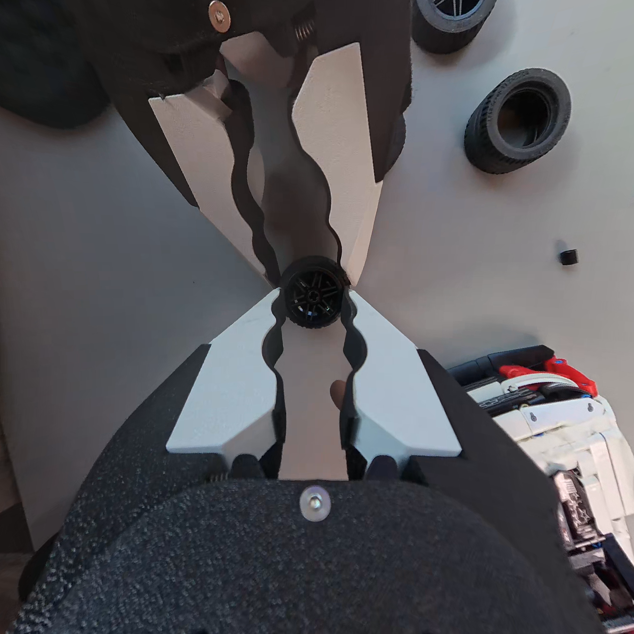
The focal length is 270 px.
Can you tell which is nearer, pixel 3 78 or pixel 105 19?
pixel 105 19

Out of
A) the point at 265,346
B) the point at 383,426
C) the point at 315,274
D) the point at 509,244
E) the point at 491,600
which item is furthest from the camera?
the point at 509,244

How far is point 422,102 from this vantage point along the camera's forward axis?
0.507 ft

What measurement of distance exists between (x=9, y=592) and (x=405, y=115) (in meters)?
1.967

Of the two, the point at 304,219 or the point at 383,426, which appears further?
the point at 304,219

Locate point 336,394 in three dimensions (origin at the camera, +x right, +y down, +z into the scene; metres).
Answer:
(0.013, 0.054, 0.185)

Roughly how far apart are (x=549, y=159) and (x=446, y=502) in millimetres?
202

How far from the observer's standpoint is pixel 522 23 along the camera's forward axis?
0.146m

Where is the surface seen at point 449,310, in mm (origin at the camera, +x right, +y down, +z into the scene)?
(88, -4, 176)

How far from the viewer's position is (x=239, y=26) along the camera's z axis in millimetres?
73

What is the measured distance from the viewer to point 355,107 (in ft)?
0.282

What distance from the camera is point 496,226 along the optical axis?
166 millimetres

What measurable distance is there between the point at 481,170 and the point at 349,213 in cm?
10.6

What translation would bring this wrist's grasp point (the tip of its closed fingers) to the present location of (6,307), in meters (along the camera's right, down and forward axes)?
(-0.217, 0.008, 0.033)

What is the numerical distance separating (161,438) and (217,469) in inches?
0.64

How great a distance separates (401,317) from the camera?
0.178m

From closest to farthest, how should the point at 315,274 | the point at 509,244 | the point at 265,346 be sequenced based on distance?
1. the point at 265,346
2. the point at 315,274
3. the point at 509,244

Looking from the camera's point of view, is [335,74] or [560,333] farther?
[560,333]

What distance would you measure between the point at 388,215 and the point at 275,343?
0.377 ft

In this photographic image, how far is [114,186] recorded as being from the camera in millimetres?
169

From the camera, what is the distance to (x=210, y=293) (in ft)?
0.590

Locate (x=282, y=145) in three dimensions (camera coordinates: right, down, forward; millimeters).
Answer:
(-21, -104, 161)

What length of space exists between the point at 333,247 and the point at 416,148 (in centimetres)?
7.6

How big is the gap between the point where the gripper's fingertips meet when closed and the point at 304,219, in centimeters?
5.1

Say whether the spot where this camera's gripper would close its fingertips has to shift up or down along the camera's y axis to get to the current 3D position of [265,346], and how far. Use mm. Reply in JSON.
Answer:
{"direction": "down", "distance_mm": 25}

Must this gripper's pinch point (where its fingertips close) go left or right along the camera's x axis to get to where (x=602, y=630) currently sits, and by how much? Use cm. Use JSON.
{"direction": "right", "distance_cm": 4.3}

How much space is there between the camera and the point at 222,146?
0.101 metres
